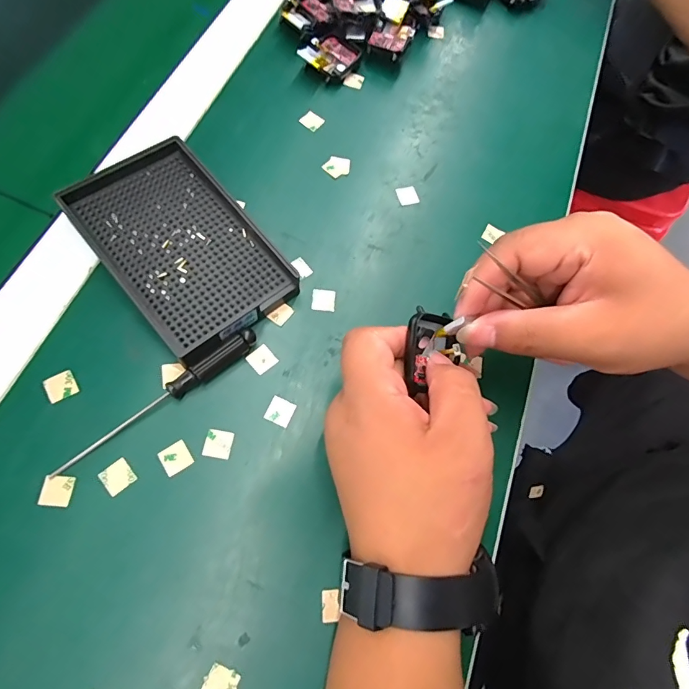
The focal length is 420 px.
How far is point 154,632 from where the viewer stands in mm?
214

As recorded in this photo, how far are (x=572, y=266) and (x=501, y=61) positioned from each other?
0.31 meters

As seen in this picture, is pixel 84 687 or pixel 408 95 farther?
pixel 408 95

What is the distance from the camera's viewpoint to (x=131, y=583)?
0.22 metres

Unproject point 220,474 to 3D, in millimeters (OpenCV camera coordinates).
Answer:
(-71, 75, 244)

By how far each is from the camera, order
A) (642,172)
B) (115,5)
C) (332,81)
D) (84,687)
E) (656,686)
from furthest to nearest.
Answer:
(642,172)
(115,5)
(332,81)
(84,687)
(656,686)

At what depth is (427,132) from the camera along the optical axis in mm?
356

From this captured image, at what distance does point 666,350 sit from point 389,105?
286 mm

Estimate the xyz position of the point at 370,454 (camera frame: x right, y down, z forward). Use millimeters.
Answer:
(11, 49, 188)

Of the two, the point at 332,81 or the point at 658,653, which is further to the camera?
the point at 332,81

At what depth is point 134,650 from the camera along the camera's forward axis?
8.27 inches

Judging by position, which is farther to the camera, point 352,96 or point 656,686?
point 352,96

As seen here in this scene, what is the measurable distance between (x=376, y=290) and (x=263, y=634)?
0.707ft

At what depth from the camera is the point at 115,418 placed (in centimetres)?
24.7

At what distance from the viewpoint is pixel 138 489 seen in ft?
0.77

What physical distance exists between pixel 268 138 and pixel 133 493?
26.8cm

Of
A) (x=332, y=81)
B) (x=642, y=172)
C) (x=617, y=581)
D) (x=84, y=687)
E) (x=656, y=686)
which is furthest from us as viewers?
(x=642, y=172)

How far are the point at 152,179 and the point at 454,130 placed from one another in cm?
24.6

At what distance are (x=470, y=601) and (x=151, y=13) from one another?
1.806 ft

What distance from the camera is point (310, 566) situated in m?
0.23

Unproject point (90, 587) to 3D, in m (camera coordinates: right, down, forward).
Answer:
(-0.131, 0.125, 0.218)

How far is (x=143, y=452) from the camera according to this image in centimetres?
24.2

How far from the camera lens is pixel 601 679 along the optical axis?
0.19 meters
